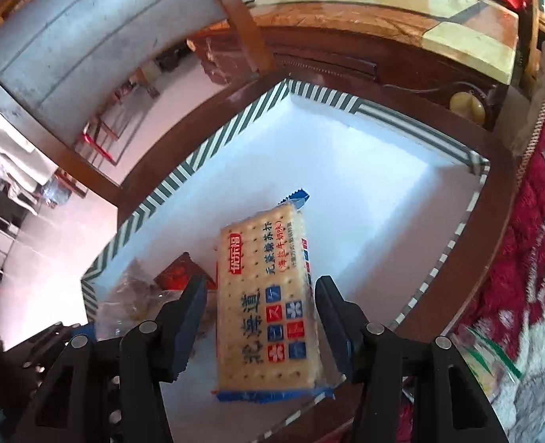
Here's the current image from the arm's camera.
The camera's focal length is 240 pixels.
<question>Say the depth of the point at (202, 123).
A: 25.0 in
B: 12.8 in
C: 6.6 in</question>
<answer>B: 12.8 in</answer>
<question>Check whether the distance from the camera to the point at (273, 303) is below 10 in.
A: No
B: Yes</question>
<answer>B: Yes</answer>
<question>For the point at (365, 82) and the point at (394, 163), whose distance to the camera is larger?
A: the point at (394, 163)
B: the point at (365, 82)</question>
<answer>B: the point at (365, 82)</answer>
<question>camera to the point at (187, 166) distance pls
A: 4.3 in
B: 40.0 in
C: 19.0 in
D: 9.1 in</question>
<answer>D: 9.1 in</answer>
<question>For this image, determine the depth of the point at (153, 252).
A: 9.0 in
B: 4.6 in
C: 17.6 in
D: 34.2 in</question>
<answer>A: 9.0 in</answer>
